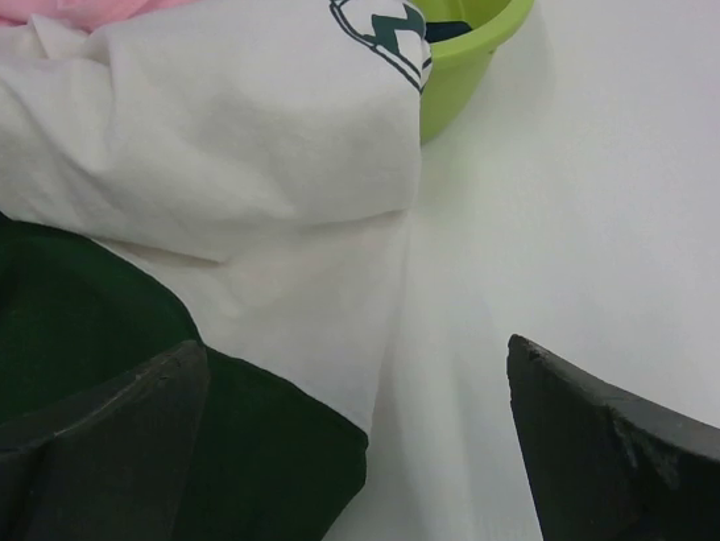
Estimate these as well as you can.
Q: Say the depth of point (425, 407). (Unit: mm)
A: 212 millimeters
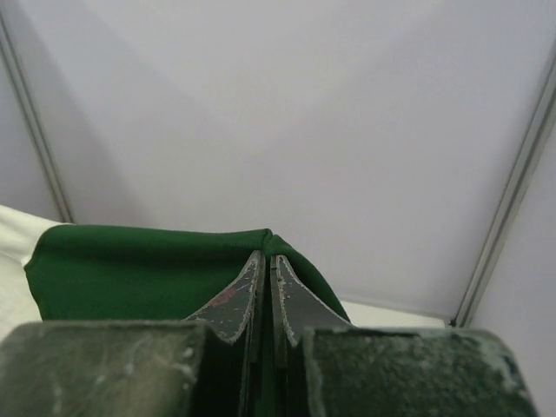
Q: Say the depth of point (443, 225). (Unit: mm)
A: 794 millimeters
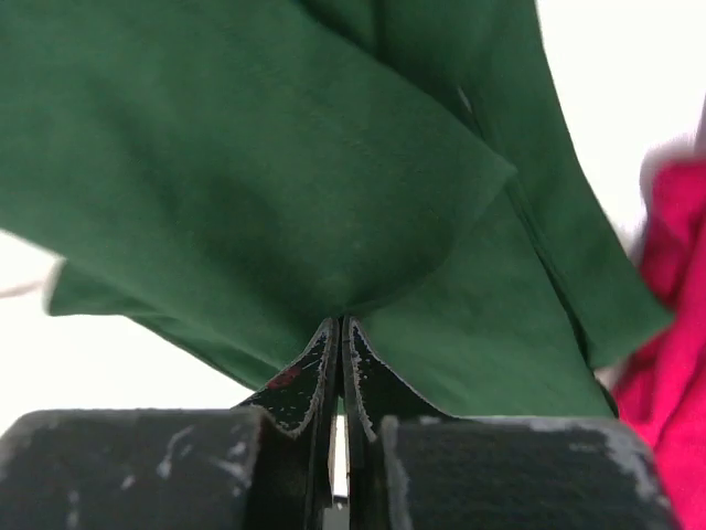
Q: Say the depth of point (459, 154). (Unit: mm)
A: 140 millimeters
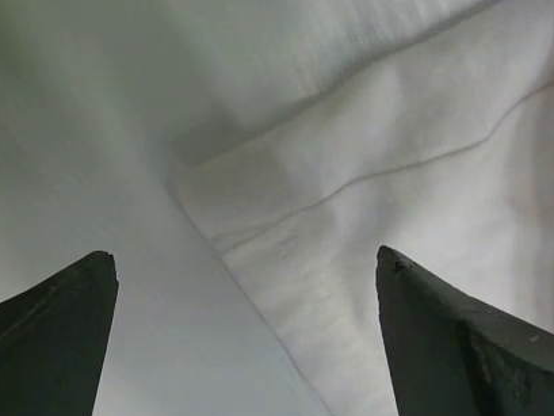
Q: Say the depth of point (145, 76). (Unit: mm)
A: 149 millimeters
